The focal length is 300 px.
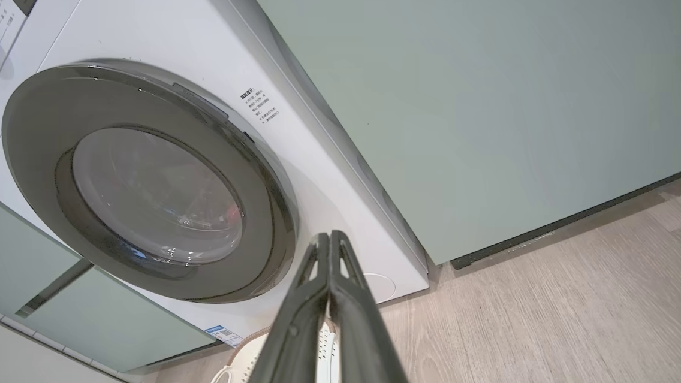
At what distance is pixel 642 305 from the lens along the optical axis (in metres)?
0.429

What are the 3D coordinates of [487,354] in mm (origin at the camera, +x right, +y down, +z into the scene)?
(249, 277, 496)

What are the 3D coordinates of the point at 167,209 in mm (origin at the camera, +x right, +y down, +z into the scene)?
(-334, 36, 547)

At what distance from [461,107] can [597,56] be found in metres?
0.165

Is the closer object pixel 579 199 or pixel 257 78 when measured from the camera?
pixel 257 78

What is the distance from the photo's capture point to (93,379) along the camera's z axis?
0.973 m

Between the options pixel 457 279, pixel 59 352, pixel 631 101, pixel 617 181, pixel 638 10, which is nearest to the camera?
pixel 638 10

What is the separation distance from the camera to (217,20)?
0.325 m

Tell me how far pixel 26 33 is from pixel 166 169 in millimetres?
255

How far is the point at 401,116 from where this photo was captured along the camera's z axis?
39.9cm

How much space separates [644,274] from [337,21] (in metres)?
0.593

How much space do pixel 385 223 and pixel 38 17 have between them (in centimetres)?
57.7

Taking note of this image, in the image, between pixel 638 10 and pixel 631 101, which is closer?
pixel 638 10

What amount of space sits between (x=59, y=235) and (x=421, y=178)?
669 millimetres

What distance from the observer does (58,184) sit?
47.1cm

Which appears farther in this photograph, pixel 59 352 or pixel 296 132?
pixel 59 352

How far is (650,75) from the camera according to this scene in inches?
14.37

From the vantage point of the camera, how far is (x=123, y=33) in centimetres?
34.0

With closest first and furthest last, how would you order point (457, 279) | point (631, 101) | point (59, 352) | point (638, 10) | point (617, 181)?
point (638, 10) → point (631, 101) → point (617, 181) → point (457, 279) → point (59, 352)

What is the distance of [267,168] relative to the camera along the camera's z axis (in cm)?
41.3

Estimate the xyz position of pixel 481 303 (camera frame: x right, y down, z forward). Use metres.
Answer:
(0.269, 0.216, 0.566)

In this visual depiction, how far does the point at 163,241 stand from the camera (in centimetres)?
59.2

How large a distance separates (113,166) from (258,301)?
1.333 ft
